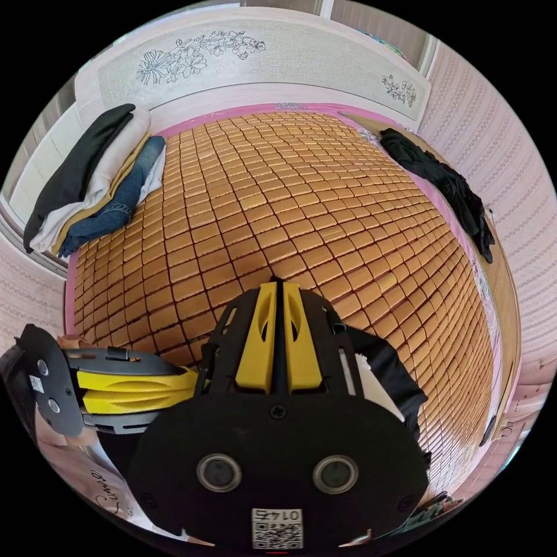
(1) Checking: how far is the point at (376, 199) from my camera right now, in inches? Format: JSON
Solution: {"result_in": 11.5}
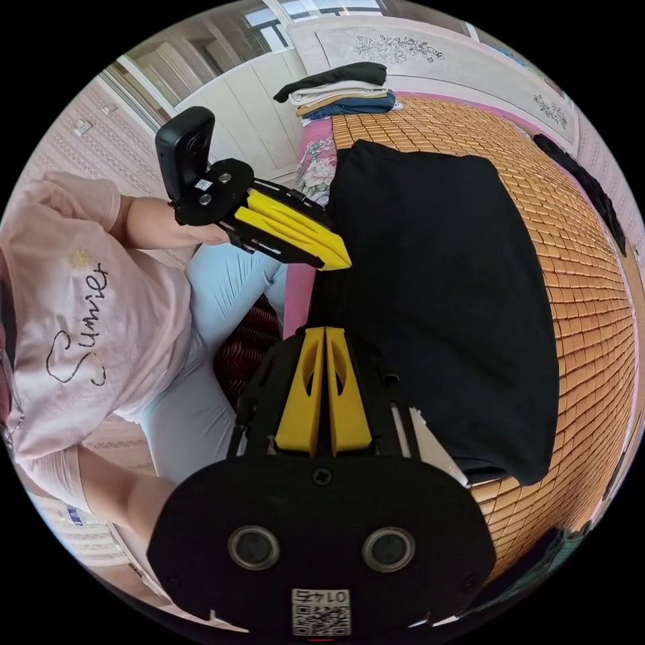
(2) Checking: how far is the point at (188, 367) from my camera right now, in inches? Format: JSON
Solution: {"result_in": 16.0}
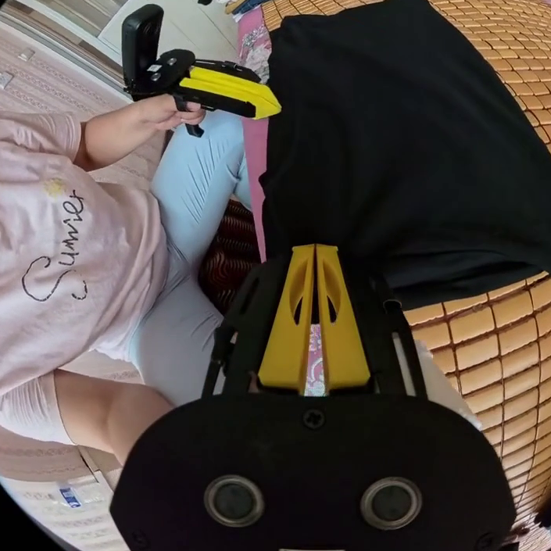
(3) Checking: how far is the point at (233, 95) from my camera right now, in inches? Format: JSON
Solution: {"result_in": 6.4}
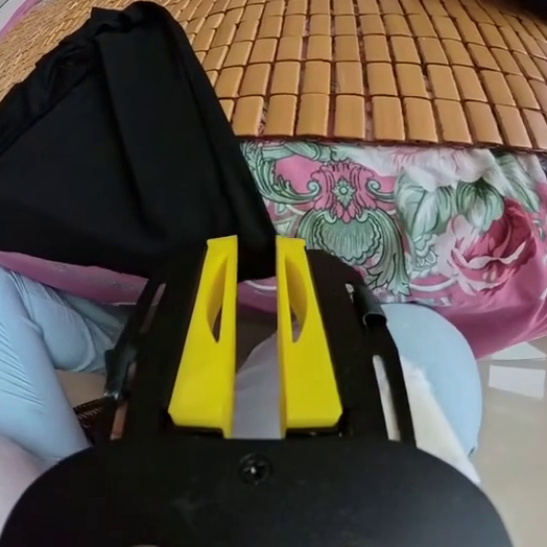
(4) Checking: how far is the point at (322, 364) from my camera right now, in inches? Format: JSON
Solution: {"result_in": 2.9}
